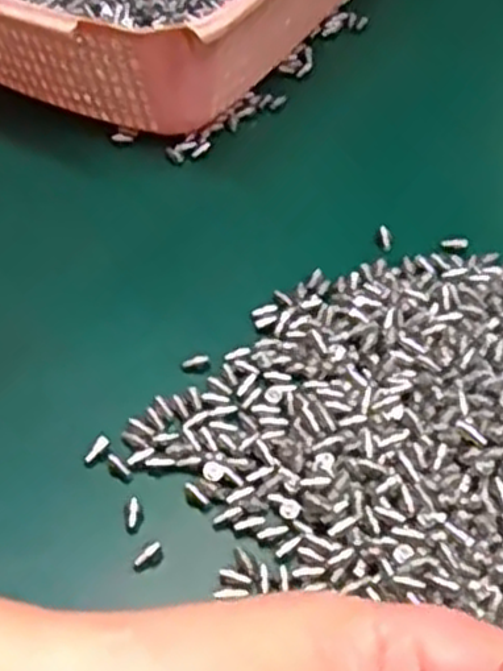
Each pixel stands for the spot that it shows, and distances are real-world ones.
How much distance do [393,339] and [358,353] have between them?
13mm

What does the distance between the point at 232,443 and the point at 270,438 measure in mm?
13

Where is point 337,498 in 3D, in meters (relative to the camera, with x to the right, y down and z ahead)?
(0.027, 0.051, 0.301)

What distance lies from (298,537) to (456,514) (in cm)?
4.9

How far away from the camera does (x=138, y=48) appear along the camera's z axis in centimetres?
37.5

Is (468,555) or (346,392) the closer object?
(468,555)

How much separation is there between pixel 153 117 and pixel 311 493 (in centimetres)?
19.3

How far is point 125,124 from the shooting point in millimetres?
422

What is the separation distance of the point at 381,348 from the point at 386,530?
0.228ft

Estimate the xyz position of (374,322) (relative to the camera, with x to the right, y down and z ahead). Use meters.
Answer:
(0.044, -0.005, 0.342)

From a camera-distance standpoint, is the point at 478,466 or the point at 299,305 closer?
the point at 478,466

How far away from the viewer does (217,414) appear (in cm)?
32.8

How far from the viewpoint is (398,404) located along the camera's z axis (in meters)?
0.320

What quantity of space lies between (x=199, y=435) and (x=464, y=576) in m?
0.097

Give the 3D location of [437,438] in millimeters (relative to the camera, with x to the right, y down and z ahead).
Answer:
(60, 33, 307)

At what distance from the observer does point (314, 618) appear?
224 mm

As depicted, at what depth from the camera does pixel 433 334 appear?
0.337m

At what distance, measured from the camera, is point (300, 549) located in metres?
0.295

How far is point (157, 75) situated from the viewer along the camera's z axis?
389 mm

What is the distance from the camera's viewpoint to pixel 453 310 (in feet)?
1.130

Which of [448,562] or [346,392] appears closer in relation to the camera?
[448,562]
